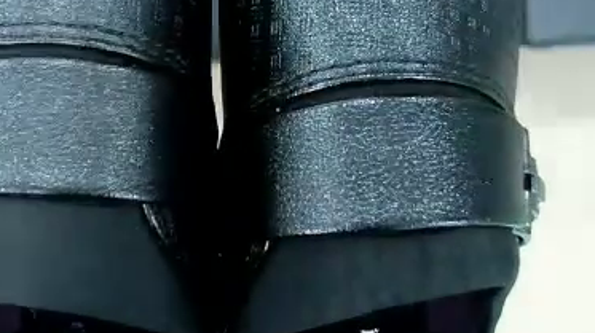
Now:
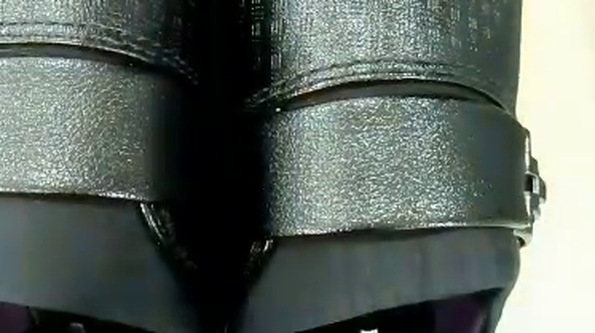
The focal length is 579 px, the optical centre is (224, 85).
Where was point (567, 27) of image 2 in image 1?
out of view
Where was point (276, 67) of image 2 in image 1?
moved
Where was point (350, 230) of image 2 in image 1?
moved
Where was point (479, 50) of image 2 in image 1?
moved
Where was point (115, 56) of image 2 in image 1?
moved
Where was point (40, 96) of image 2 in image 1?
moved
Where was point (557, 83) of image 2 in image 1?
out of view
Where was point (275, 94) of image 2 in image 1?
moved
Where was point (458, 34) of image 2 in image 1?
moved
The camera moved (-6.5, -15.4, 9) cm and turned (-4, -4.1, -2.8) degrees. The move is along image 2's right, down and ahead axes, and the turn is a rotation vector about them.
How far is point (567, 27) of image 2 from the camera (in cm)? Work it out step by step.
In image 1: out of view, so can't triangulate
Depth ~ 28.9 cm
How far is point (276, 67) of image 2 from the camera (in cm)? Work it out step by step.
In image 1: it moved, so can't triangulate
Depth ~ 11.1 cm
